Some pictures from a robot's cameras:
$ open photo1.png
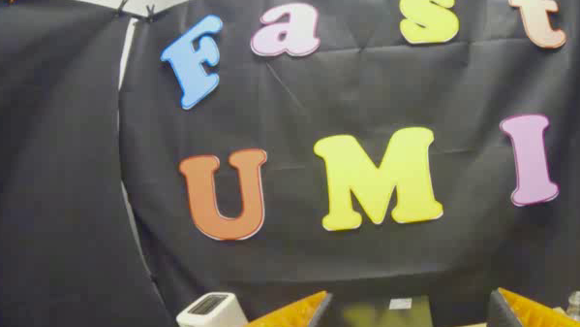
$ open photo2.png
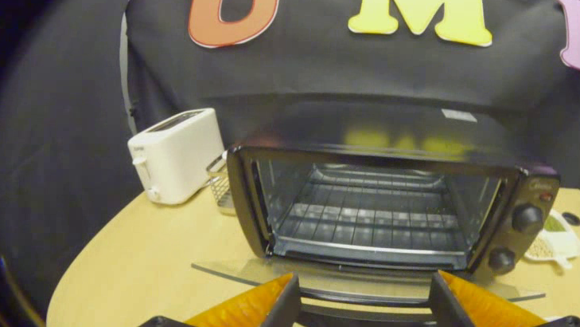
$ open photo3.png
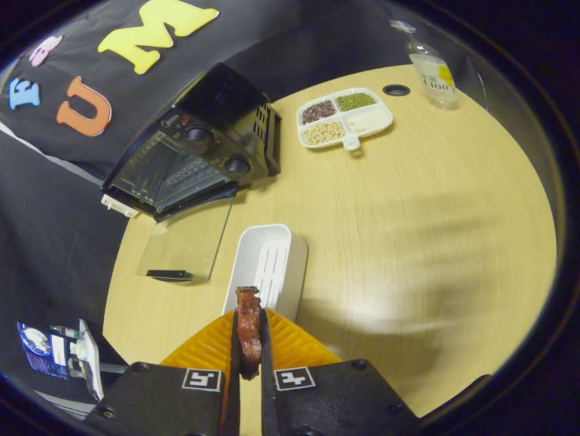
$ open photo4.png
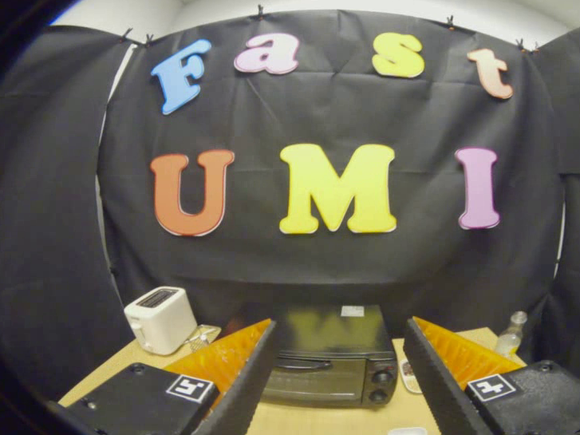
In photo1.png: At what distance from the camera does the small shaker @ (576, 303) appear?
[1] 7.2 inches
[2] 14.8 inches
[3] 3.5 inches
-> [2] 14.8 inches
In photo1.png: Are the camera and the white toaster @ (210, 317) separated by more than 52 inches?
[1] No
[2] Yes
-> [1] No
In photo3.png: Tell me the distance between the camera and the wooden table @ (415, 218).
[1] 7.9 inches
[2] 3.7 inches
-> [1] 7.9 inches
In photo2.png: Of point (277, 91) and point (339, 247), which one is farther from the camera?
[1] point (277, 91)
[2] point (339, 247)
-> [1] point (277, 91)
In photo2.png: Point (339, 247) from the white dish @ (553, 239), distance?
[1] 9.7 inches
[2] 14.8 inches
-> [2] 14.8 inches
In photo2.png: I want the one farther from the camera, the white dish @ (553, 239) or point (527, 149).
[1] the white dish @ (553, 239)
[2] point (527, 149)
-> [1] the white dish @ (553, 239)
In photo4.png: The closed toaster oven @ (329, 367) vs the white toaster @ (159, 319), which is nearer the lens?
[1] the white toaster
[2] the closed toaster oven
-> [2] the closed toaster oven
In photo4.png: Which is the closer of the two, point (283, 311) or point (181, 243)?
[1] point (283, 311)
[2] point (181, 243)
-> [1] point (283, 311)
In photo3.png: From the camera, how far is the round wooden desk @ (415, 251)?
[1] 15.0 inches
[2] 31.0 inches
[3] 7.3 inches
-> [3] 7.3 inches
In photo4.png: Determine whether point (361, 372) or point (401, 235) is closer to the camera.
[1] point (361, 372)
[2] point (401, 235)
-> [1] point (361, 372)
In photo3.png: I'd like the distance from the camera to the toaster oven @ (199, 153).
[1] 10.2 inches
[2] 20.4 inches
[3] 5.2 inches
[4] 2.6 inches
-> [1] 10.2 inches
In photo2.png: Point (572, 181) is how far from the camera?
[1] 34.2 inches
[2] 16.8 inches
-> [2] 16.8 inches
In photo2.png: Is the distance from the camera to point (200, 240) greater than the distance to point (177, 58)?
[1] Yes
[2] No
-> [2] No
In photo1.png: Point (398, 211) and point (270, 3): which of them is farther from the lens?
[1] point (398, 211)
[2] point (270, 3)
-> [2] point (270, 3)
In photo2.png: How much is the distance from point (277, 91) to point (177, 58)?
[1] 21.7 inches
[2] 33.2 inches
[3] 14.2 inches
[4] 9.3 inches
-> [3] 14.2 inches
